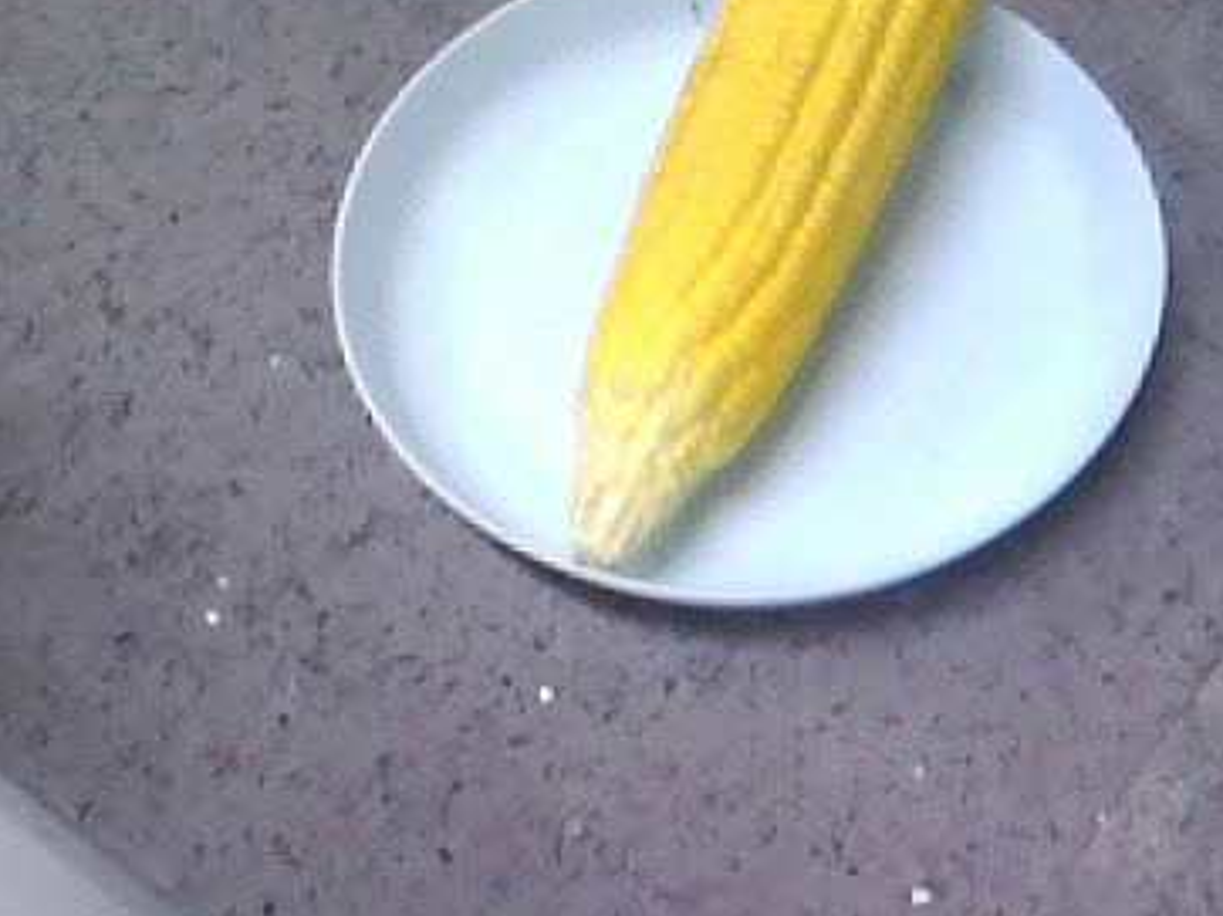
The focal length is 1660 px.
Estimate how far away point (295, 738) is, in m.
0.341
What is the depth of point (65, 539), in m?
0.360
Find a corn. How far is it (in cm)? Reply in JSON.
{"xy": [829, 45], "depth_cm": 35.1}
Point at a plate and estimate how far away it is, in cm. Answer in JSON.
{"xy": [988, 343], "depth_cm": 38.3}
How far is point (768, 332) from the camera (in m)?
0.341
